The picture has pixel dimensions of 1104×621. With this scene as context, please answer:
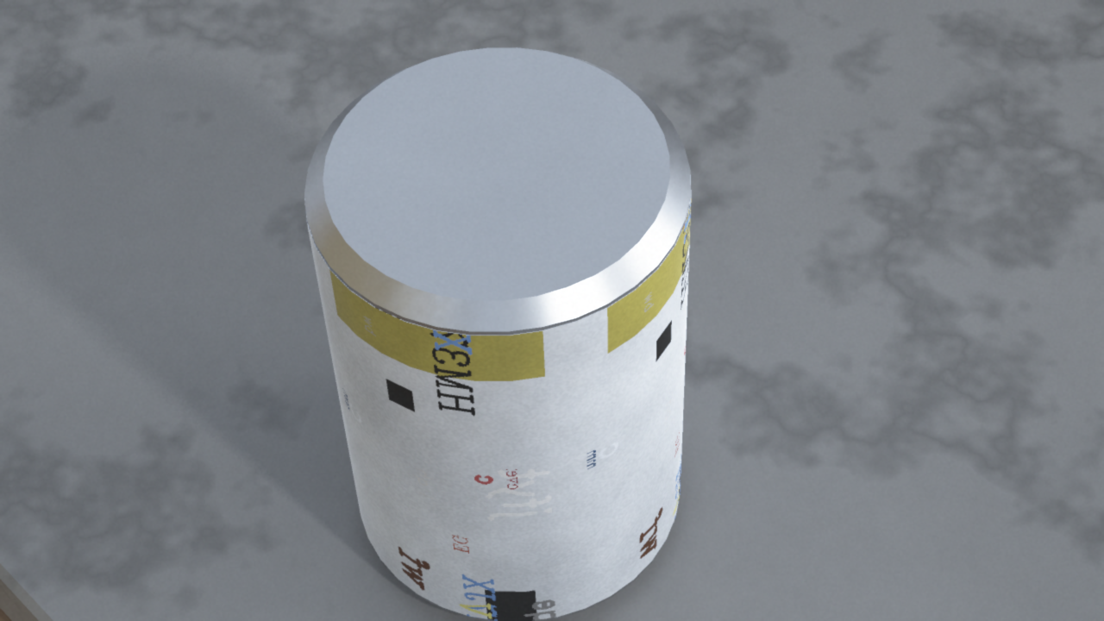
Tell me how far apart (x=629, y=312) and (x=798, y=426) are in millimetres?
117

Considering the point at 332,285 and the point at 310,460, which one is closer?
the point at 332,285

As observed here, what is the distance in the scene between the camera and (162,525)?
462 mm

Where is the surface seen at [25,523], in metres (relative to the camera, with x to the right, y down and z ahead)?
(-0.122, 0.049, 0.464)

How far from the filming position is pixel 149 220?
523mm

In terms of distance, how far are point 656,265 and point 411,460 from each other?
6.8cm

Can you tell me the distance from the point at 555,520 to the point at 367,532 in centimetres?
5.9

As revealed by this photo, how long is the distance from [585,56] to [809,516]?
0.530 feet

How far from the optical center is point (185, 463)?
0.47m

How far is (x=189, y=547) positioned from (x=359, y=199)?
121 mm

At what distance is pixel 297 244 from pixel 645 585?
135mm

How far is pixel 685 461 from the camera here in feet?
1.54

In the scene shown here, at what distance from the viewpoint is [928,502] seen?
0.46m

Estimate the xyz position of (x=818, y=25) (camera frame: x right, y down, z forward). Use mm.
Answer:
(75, -80, 563)

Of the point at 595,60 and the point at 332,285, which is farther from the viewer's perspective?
the point at 595,60

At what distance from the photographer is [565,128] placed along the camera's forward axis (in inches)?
15.20

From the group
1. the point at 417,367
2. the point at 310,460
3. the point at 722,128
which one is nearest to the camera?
the point at 417,367

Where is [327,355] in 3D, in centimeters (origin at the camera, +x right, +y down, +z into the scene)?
(-5.5, 1.1, 49.3)

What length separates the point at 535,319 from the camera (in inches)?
14.17

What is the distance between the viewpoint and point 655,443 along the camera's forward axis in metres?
0.41

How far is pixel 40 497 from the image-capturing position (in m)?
0.47

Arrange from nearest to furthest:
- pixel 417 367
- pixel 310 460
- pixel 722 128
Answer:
1. pixel 417 367
2. pixel 310 460
3. pixel 722 128

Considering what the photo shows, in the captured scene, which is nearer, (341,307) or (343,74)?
(341,307)
